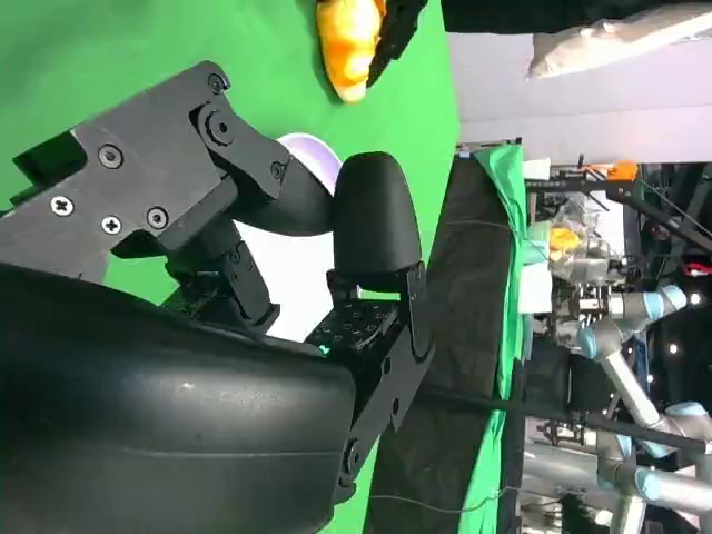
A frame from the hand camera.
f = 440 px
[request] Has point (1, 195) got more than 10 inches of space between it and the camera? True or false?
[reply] False.
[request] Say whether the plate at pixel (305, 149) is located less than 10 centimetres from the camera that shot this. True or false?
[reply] False.
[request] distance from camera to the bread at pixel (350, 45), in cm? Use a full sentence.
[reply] The camera sees the bread at pixel (350, 45) at a depth of 35.9 centimetres.
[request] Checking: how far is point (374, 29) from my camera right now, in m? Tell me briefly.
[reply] Along the camera's viewing axis, point (374, 29) is 0.360 metres out.
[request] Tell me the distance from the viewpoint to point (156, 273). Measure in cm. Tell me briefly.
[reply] Point (156, 273) is at a depth of 24.5 centimetres.
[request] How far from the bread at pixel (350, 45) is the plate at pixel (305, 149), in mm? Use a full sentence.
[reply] The 3D distance between the plate at pixel (305, 149) and the bread at pixel (350, 45) comes to 104 millimetres.
